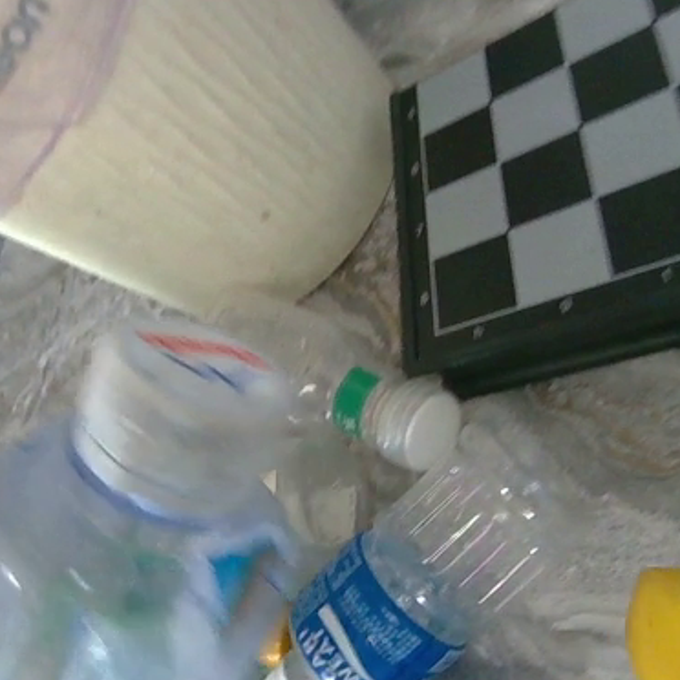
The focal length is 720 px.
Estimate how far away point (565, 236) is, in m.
0.31
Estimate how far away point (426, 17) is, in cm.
48.3
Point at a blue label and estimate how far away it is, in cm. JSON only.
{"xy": [364, 648], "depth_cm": 27.6}
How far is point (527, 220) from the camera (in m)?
0.32
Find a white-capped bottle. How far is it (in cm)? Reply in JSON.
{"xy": [408, 419], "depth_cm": 31.6}
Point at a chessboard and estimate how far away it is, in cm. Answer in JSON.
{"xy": [640, 178], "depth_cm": 29.2}
